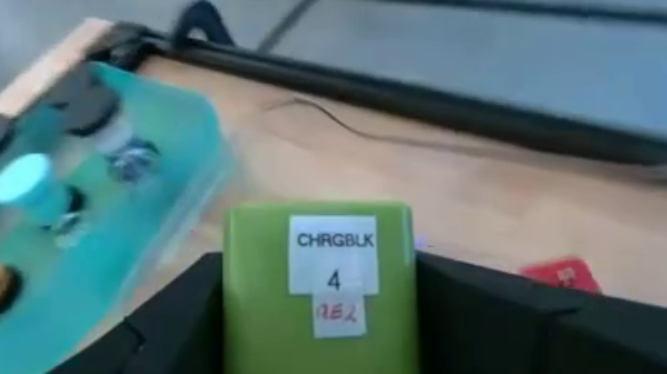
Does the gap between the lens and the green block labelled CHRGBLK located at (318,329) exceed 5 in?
No
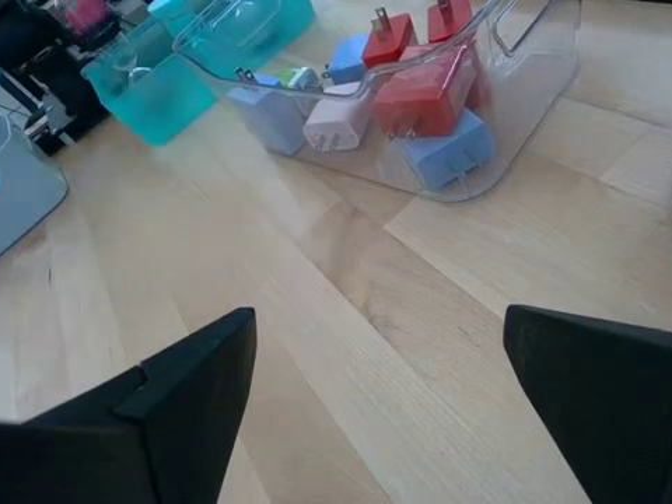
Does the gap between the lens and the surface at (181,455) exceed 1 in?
Yes
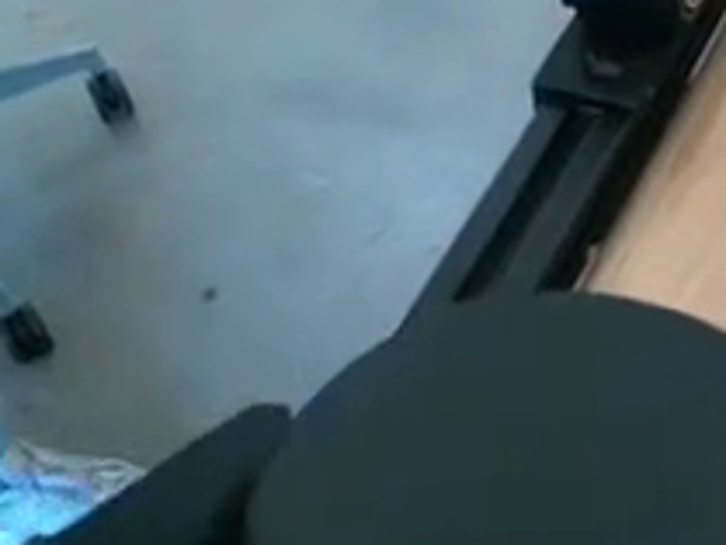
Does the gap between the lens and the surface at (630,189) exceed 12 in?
No
